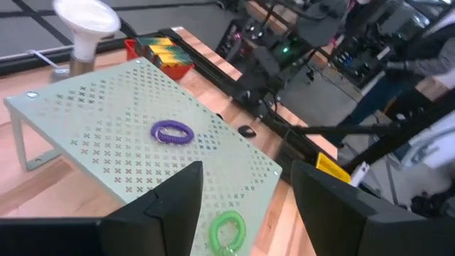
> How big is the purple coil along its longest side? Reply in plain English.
Looks like 6.0 centimetres.
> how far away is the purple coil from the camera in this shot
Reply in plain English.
Estimated at 30.6 centimetres.
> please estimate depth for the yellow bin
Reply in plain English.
It's about 66.9 centimetres away.
